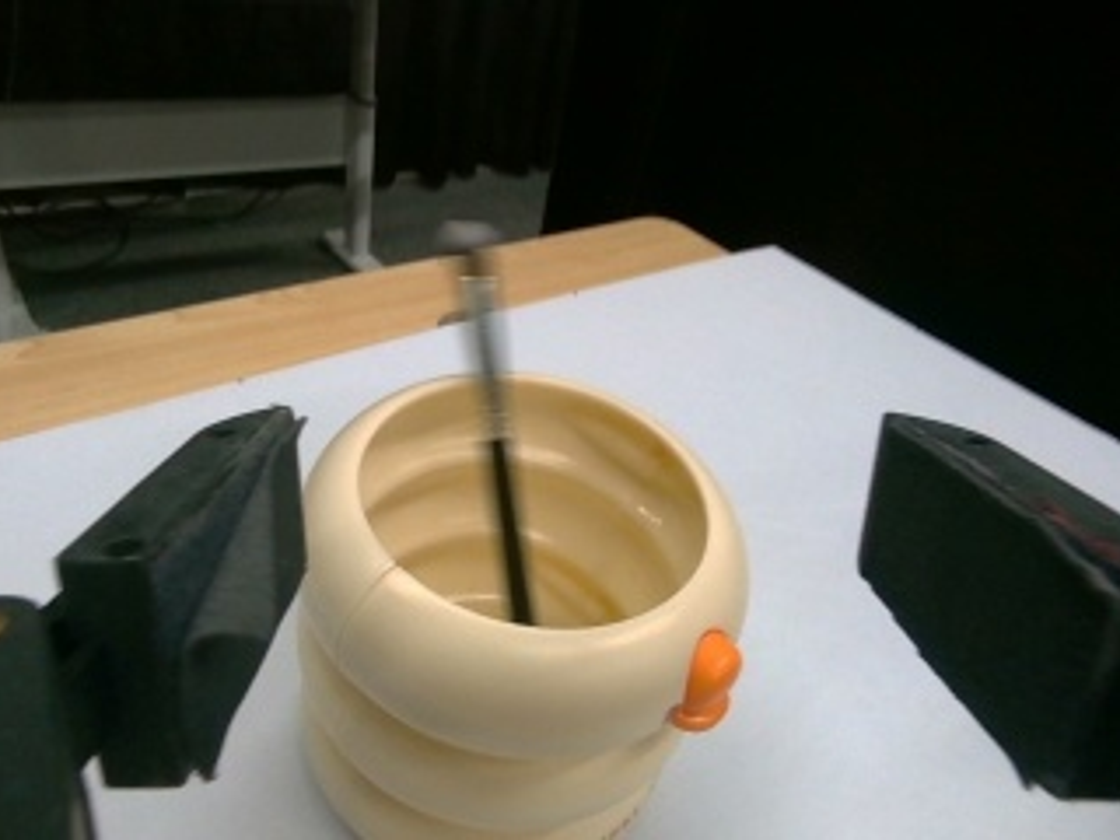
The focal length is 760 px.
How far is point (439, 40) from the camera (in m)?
2.016
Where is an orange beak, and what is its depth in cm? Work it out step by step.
Location: (712, 680)
Edges: (693, 729), (727, 633)
Span in pixels = √((727 − 693)² + (729 − 633)²) = 102 px
True span ≈ 2.0 cm
Distance from the camera = focal length × true span / span in pixels = 760 × 2.0 / 102 = 14.9 cm
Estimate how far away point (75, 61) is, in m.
1.316
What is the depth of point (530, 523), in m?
0.228
